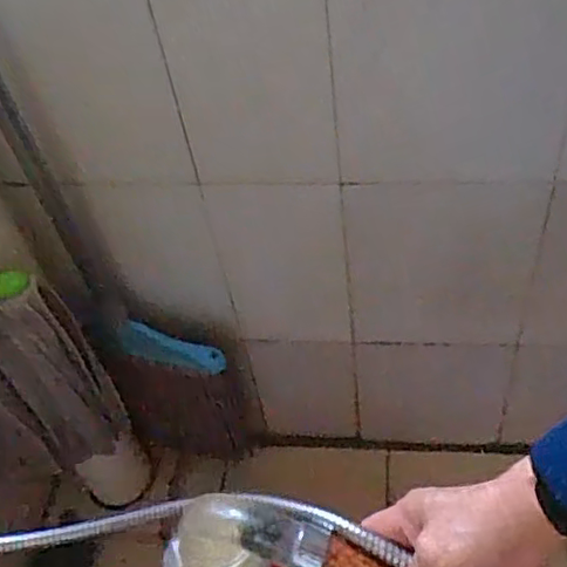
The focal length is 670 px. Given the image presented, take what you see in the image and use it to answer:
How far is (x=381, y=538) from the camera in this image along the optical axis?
18.76 inches

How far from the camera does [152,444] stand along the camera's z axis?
116.5 cm

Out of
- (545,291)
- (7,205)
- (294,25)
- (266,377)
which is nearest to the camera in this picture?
(294,25)

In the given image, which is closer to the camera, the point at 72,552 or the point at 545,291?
the point at 545,291

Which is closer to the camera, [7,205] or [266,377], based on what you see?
[7,205]

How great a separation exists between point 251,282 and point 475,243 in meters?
0.310

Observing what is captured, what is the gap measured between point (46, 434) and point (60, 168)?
34.4cm

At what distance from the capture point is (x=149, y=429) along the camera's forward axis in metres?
1.151

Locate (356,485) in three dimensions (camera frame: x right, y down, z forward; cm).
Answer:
(13.5, 36.2, 124.3)

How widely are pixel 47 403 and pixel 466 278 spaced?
1.807 ft

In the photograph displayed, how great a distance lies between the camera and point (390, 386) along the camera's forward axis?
108.5cm

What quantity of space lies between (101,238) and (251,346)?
0.292 meters

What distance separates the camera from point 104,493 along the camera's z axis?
3.804ft

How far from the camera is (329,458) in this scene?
1.231 m

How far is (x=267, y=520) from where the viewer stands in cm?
48.0

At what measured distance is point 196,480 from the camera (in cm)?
120.8

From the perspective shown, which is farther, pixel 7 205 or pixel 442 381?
pixel 442 381

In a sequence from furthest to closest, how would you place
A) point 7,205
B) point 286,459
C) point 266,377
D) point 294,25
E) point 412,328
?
point 286,459 > point 266,377 > point 412,328 > point 7,205 > point 294,25

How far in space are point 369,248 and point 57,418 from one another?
443 millimetres

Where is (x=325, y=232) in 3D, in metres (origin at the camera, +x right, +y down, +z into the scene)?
(0.055, -0.067, 0.863)

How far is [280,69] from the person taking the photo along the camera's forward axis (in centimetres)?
72.0

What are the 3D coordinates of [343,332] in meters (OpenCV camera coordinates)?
(0.092, 0.071, 1.013)

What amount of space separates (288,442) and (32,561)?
44.0cm
